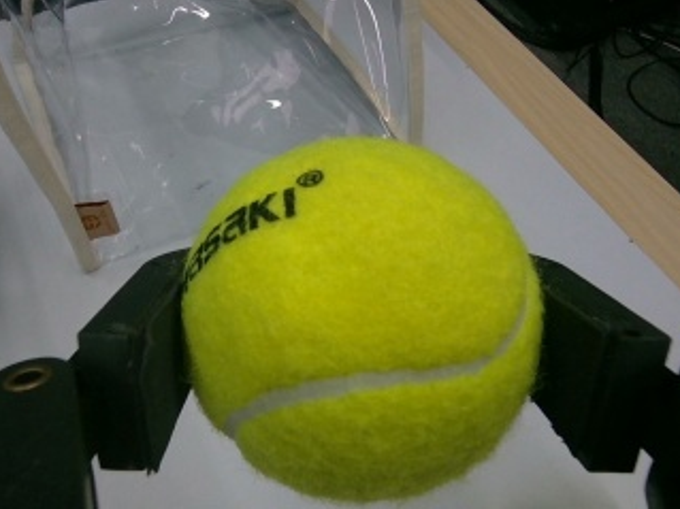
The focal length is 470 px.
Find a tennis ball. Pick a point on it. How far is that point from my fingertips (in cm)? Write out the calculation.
Where the fingertips would meet: at (347, 280), depth: about 11.2 cm
Tennis ball: at (363, 290), depth: about 6.3 cm
Forward = object depth - fingertip depth = 6.3 - 11.2 = -4.9 cm
Right of the fingertips: about -0.2 cm
Down from the fingertips: about -0.1 cm
Total distance = sqrt(forward^2 + right^2 + down^2) = sqrt((-4.9)^2 + (-0.2)^2 + (-0.1)^2) = 4.9 cm
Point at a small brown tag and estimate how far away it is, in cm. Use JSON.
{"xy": [96, 211], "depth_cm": 25.3}
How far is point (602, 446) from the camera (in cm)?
7.2
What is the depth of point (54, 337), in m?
0.269
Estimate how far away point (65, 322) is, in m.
0.273
